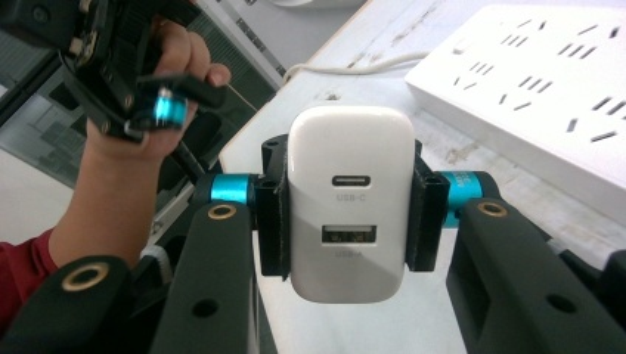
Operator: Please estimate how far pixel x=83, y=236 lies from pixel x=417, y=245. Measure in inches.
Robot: 13.2 in
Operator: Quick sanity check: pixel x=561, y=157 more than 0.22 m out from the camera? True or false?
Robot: False
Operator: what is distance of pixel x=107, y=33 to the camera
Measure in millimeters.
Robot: 189 mm
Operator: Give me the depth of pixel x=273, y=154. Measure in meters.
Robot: 0.102 m
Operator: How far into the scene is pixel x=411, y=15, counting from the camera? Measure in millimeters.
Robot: 399 mm
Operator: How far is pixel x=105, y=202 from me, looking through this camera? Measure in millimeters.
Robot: 292 mm
